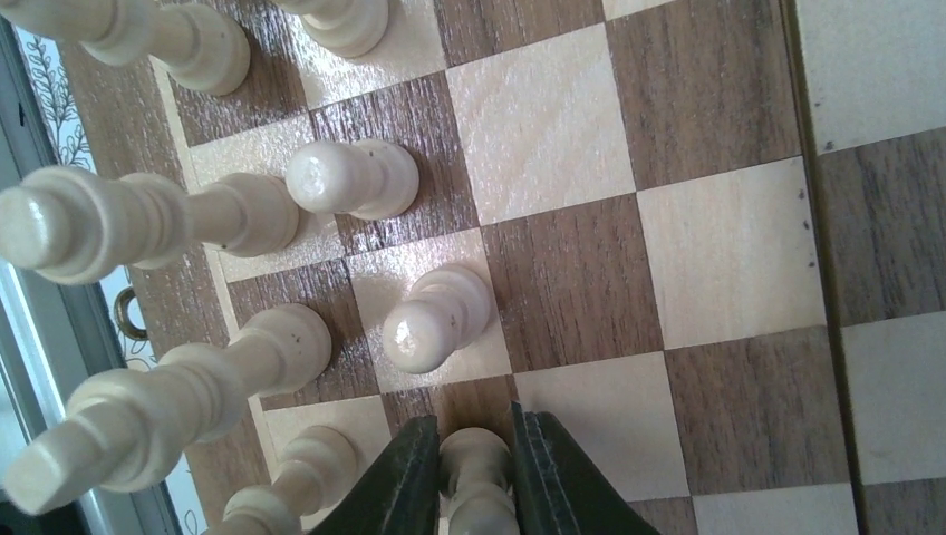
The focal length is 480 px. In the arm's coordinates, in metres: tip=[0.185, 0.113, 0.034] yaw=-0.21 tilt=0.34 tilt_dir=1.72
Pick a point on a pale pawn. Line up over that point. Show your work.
Pale pawn: pixel (438, 320)
Spot straight below the gripper: (484, 441)
Gap right in the picture: about -0.003 m
Gap up in the picture: about 0.029 m
Picture right, in the arm's axes = (cos(yaw), sin(yaw)) = (cos(-0.21), sin(-0.21)) = (0.978, -0.208)
Picture up, in the arm's axes = (-sin(yaw), cos(yaw)) = (0.208, 0.978)
Move = gap right * picture right + gap up * picture up = -0.003 * (0.978, -0.208) + 0.029 * (0.208, 0.978) = (0.003, 0.029) m
Target = tip + move = (0.185, 0.113) + (0.003, 0.029) = (0.188, 0.142) m
Distance to move = sqrt(0.003^2 + 0.029^2) = 0.029 m
Lined up to begin with (within 0.02 m)? 0.029 >= 0.02, so no
